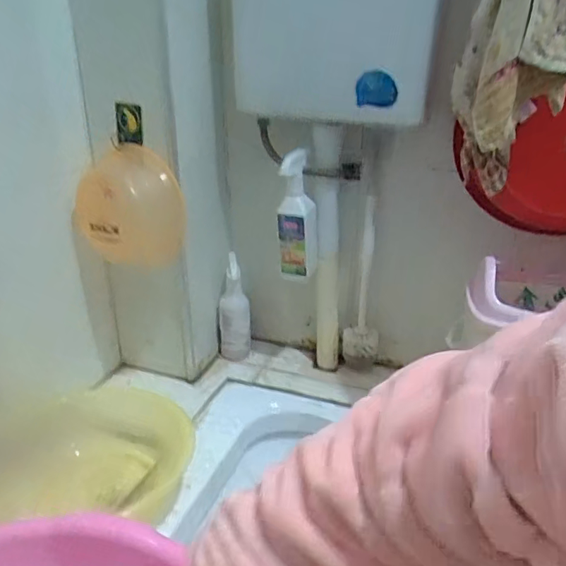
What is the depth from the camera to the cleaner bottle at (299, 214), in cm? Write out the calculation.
Opposite edges: (294, 149), (298, 280)
True size parallel to the image plane ≈ 25.3 cm
Size in the image = √((298 - 294)² + (280 - 149)²) = 131 px
Focal length ≈ 510 px
Distance from the camera = focal length · true size / size in the image = 510 · 25.3 / 131 = 98.5 cm
